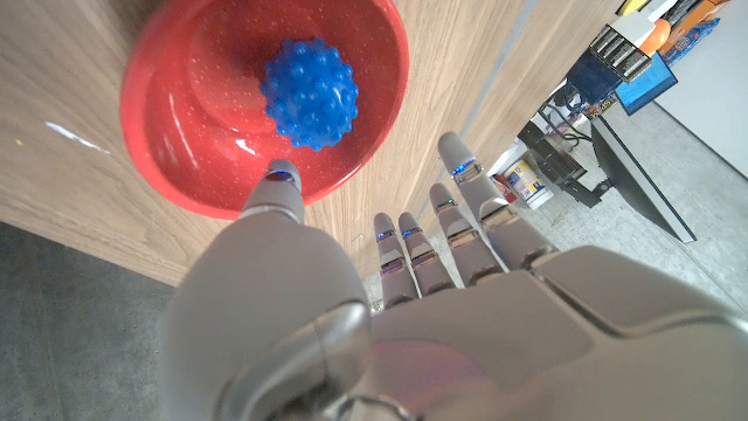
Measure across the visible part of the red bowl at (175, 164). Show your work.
Physical size: about 15.6 cm
Edge pixels: (122, 109), (399, 109)
Apparent size = 399 - 122 = 277 px
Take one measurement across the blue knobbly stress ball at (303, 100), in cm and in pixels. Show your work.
Physical size: about 5.0 cm
Edge pixels: (277, 126), (343, 61)
Apparent size = sqrt((343 - 277)^2 + (126 - 61)^2) = 93 px
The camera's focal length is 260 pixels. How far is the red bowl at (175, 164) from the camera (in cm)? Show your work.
Distance from the camera = focal length * physical size / apparent size = 260 * 15.6 / 277 = 14.6 cm
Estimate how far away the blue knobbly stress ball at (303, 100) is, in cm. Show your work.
Distance from the camera = focal length * physical size / apparent size = 260 * 5.0 / 93 = 14.0 cm
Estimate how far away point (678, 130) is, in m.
1.61
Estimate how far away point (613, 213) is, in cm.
129.7
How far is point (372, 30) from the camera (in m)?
0.15
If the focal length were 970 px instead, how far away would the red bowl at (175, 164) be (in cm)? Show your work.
Distance from the camera = focal length * physical size / apparent size = 970 * 15.6 / 277 = 54.6 cm
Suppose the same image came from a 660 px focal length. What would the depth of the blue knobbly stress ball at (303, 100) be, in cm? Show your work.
Distance from the camera = focal length * physical size / apparent size = 660 * 5.0 / 93 = 35.5 cm
